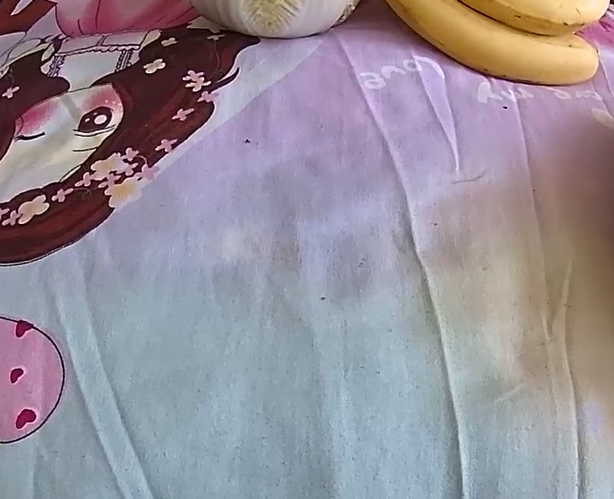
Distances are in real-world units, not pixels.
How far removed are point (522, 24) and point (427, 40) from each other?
6.3 centimetres

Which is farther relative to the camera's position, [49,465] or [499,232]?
[499,232]

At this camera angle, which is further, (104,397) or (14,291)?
(14,291)

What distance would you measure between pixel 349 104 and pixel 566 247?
12.5cm

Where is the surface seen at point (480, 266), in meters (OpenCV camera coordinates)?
(0.074, 0.003, 0.195)

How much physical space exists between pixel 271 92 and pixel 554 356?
0.18 metres

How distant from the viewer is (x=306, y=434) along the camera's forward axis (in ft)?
0.50

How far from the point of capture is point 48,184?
0.22 metres

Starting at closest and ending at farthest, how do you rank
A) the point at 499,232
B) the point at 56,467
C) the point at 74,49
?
the point at 56,467 → the point at 499,232 → the point at 74,49

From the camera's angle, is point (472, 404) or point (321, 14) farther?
point (321, 14)

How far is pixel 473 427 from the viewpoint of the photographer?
0.16 meters

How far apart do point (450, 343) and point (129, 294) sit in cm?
12.6

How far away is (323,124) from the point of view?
0.23 meters

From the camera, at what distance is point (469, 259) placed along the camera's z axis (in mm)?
196

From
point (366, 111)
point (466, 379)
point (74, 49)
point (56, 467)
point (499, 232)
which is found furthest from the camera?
point (74, 49)

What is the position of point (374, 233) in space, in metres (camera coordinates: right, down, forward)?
(0.028, -0.007, 0.200)

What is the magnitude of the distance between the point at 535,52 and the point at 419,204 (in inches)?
6.13

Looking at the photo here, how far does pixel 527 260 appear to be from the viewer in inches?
7.82

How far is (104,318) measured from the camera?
175 millimetres

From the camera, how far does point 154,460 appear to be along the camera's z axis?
14.5cm

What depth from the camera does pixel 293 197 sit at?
0.21 m

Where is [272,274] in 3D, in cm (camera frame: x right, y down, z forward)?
(-1.3, 1.0, 18.7)

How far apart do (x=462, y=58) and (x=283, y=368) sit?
22.0 cm
